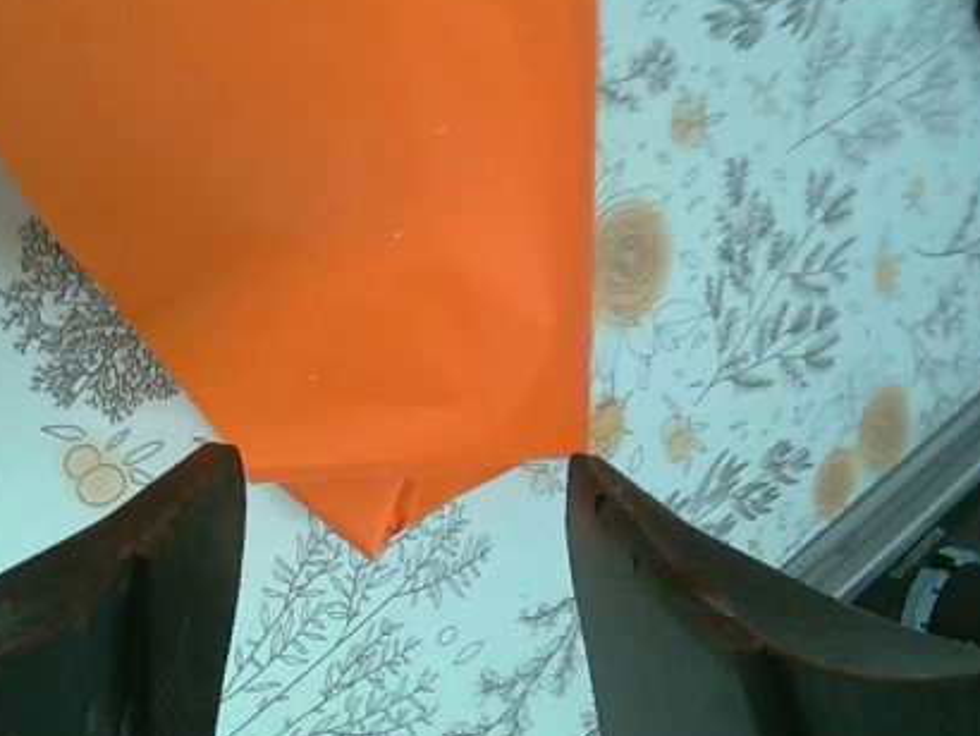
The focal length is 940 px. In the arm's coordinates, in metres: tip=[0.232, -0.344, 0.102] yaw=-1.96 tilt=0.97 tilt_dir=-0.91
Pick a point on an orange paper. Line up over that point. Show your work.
Orange paper: at (264, 25)
Going straight down, the gripper lands at: (250, 425)
Offset right in the picture ≈ 0.004 m
Offset up in the picture ≈ 0.082 m
Picture right, in the arm's axes = (cos(yaw), sin(yaw)) = (cos(-1.96), sin(-1.96)) = (-0.379, -0.925)
Picture up, in the arm's axes = (-sin(yaw), cos(yaw)) = (0.925, -0.379)
Move = offset right × picture right + offset up × picture up = 0.004 × (-0.379, -0.925) + 0.082 × (0.925, -0.379) = (0.074, -0.035) m
New position = tip + move = (0.232, -0.344) + (0.074, -0.035) = (0.306, -0.379) m
Distance to move = √(0.074² + (-0.035)²) = 0.082 m
Lined up before moving (within 0.02 m)? 0.082 ≥ 0.02, so no
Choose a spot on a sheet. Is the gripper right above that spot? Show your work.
Sheet: at (842, 223)
Going straight down, the gripper lands at: (250, 425)
Offset right in the picture ≈ 0.274 m
Offset up in the picture ≈ 0.053 m
Picture right, in the arm's axes = (cos(yaw), sin(yaw)) = (cos(-1.96), sin(-1.96)) = (-0.379, -0.925)
Picture up, in the arm's axes = (-sin(yaw), cos(yaw)) = (0.925, -0.379)
Move = offset right × picture right + offset up × picture up = 0.274 × (-0.379, -0.925) + 0.053 × (0.925, -0.379) = (-0.055, -0.274) m
New position = tip + move = (0.232, -0.344) + (-0.055, -0.274) = (0.177, -0.618) m
Distance to move = √((-0.055)² + (-0.274)²) = 0.279 m
Lined up (within 0.02 m)? 0.279 ≥ 0.02, so no
